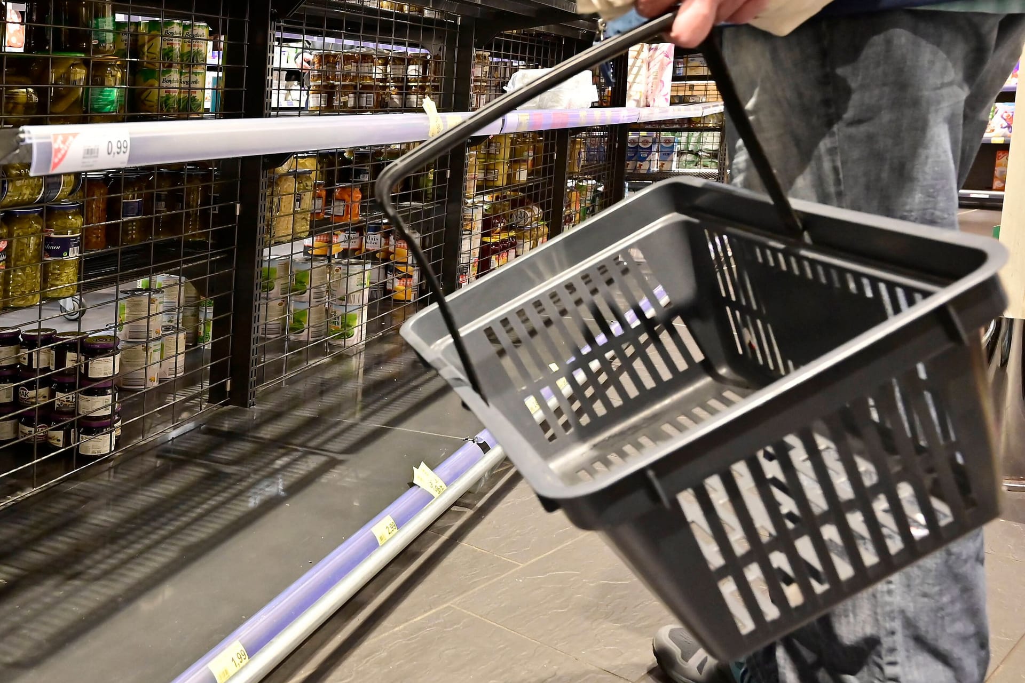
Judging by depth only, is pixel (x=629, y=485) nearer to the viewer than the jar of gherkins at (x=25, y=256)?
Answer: Yes.
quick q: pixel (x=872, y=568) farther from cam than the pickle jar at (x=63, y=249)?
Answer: No.
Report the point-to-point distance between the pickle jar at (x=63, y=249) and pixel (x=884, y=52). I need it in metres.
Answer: 1.44 metres.
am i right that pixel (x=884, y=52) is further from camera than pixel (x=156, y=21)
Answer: No.
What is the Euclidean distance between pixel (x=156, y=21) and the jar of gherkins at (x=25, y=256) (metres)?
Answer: 0.54 metres.
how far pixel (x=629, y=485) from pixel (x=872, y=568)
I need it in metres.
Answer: 0.28 metres.
